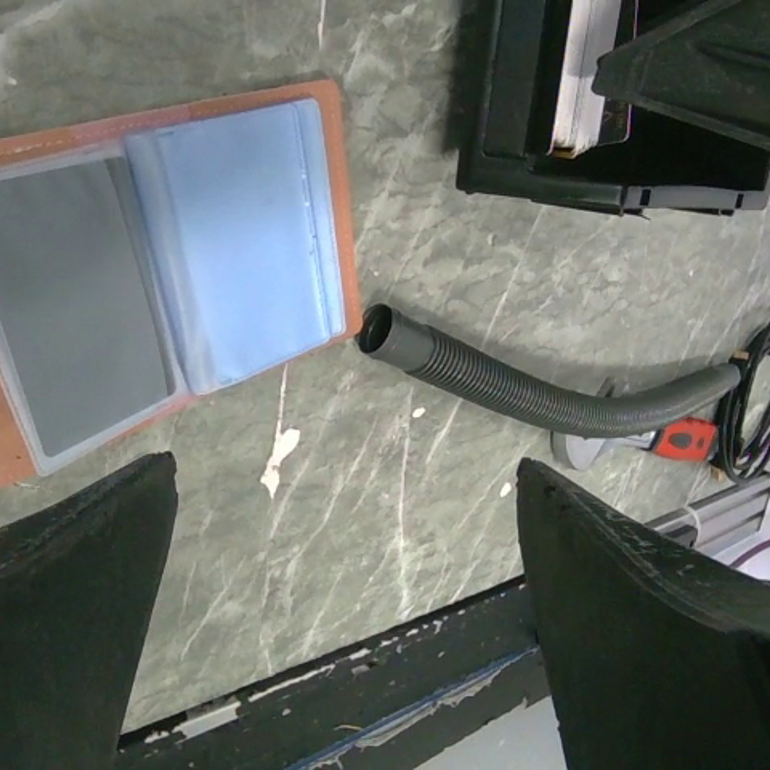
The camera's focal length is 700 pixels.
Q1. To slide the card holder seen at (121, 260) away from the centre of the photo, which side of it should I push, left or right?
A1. Right

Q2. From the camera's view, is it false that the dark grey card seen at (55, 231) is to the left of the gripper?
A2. No

